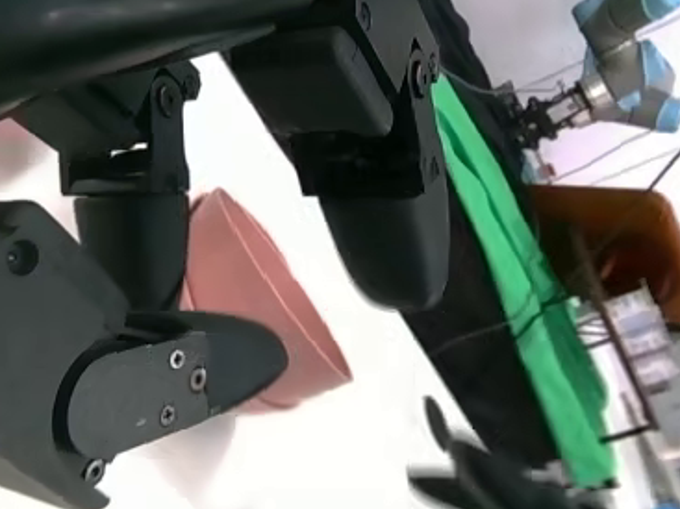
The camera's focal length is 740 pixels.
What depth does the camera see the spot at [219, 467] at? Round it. Approximately 39 centimetres.
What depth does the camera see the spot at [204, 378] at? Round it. Approximately 11 centimetres.
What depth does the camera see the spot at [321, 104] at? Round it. Approximately 12 centimetres.
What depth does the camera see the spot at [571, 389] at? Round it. Approximately 104 centimetres.
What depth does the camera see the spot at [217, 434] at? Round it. Approximately 40 centimetres.
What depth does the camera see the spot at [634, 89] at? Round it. Approximately 129 centimetres.
